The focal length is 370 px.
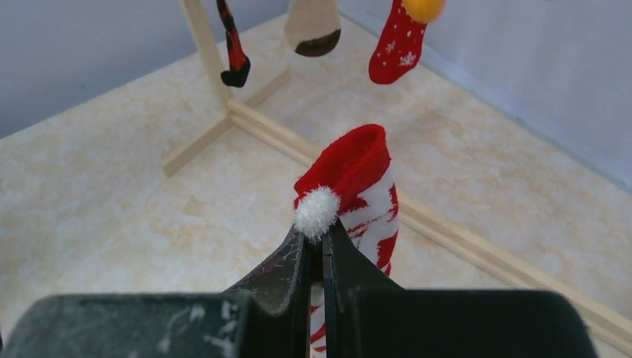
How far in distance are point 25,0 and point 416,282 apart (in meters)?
0.677

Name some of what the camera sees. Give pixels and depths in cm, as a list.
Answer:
- red sock (395, 47): 43.9 cm

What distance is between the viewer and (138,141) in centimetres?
59.5

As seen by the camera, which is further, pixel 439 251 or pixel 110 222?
pixel 110 222

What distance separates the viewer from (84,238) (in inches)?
19.46

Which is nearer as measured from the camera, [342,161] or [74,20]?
[342,161]

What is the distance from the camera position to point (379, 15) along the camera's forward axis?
0.736m

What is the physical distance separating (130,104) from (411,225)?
1.671 feet

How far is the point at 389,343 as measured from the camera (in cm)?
3.1

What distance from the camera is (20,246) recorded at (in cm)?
49.4

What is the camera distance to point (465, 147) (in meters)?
0.541

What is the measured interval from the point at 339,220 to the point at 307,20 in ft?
1.226

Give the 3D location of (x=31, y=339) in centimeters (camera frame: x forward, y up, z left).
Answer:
(3.2, -1.3, 2.4)

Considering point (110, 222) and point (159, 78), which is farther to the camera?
point (159, 78)

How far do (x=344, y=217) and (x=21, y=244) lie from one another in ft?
1.738

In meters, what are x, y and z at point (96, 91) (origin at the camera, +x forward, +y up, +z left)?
(0.700, 0.163, 0.406)

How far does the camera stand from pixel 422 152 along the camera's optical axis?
542mm

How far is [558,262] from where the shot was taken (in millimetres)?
428
